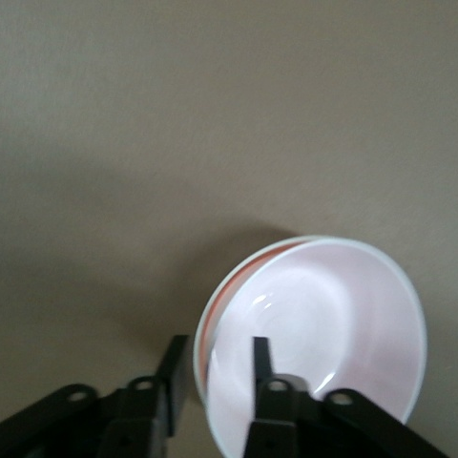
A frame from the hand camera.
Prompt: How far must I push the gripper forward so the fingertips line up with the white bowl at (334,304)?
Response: About 50 mm along the axis.

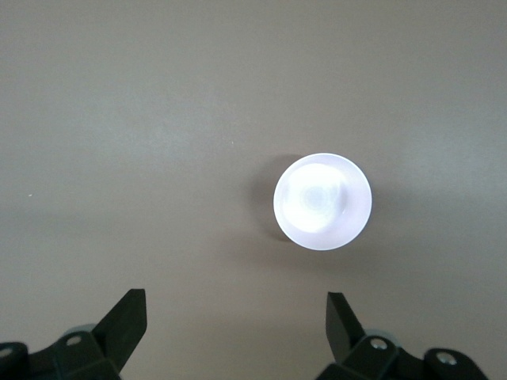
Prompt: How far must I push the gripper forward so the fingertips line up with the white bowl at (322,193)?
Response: About 250 mm along the axis.

